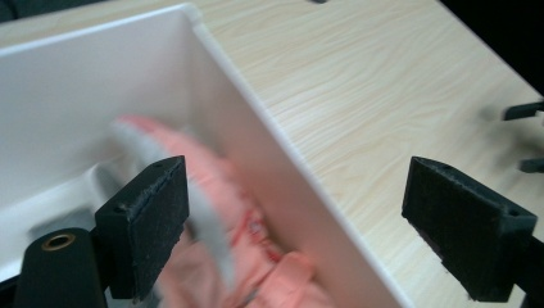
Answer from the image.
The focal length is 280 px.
Tell me how far into the scene the spot at (235, 119) sits, measured from the camera. Use centimetres. Just the number.
=> 22.0
What's the range from the camera to the spot at (522, 257), in centimetres? Just the number.
=> 6.4
Looking at this photo, is the spot at (182, 66) or the spot at (357, 217) farther from where the picture was taken?
=> spot at (357, 217)
How far away does the spot at (282, 94) sit from the point where this was shot, in centimetres? Just the number.
=> 35.6
